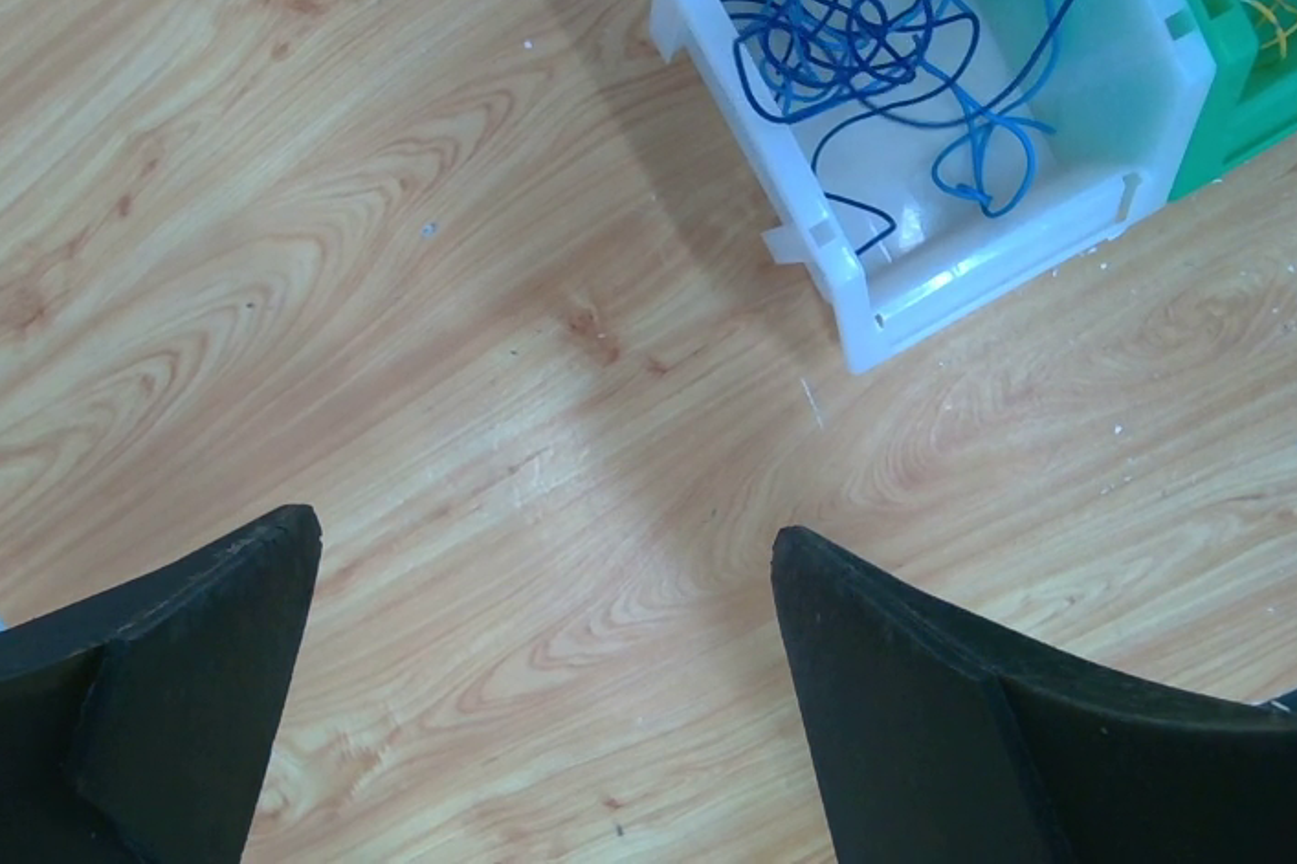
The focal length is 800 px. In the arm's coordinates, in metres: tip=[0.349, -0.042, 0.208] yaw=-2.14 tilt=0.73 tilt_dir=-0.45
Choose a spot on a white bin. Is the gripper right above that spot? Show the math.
White bin: pixel (1123, 94)
Spot straight below the gripper: (598, 410)
Gap right in the image ≈ 0.167 m
Gap up in the image ≈ 0.114 m
Image right, in the arm's axes = (cos(yaw), sin(yaw)) = (cos(-2.14), sin(-2.14)) = (-0.539, -0.842)
Image up, in the arm's axes = (-sin(yaw), cos(yaw)) = (0.842, -0.539)
Move = gap right · image right + gap up · image up = 0.167 · (-0.539, -0.842) + 0.114 · (0.842, -0.539) = (0.006, -0.202) m
New position = tip + move = (0.349, -0.042) + (0.006, -0.202) = (0.355, -0.244) m
Length of the move = √(0.006² + (-0.202)²) = 0.202 m
Lined up (within 0.02 m)? 0.202 ≥ 0.02, so no
